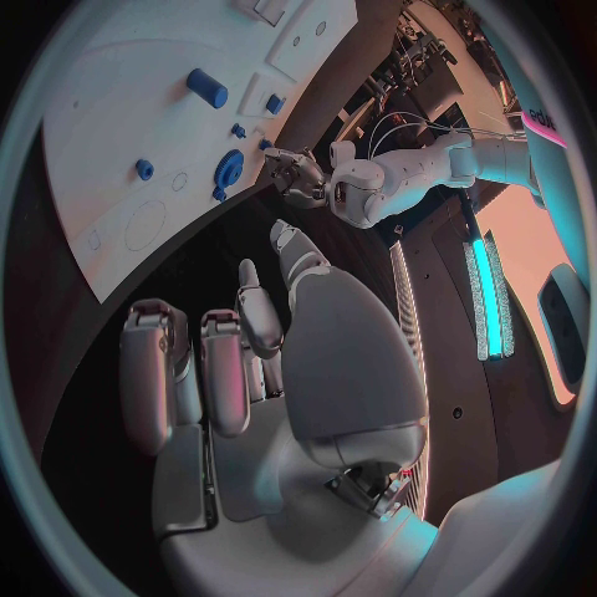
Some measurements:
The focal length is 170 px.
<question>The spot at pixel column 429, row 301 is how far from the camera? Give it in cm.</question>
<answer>141.7 cm.</answer>
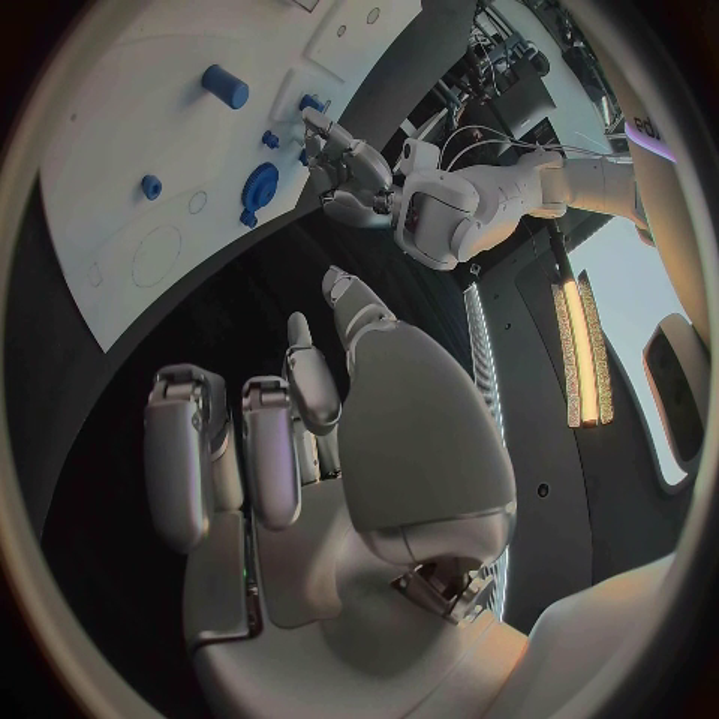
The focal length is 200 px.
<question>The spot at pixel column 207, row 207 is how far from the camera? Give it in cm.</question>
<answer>16.9 cm.</answer>
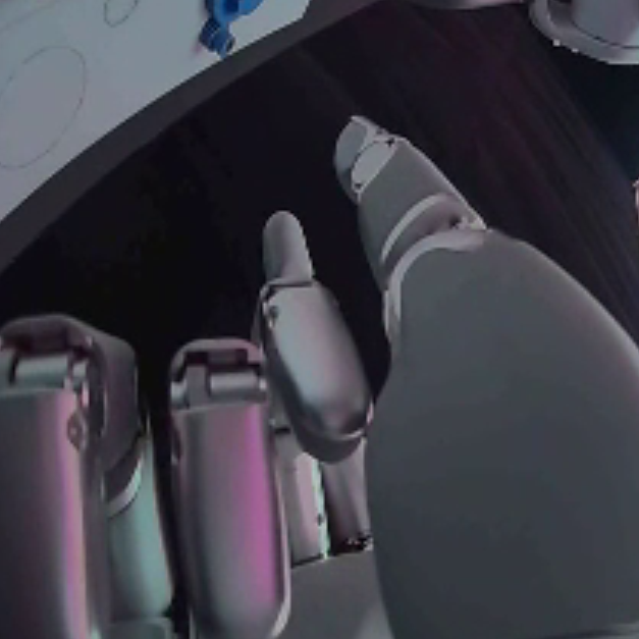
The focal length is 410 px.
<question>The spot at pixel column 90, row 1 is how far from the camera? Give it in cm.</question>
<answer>17.1 cm.</answer>
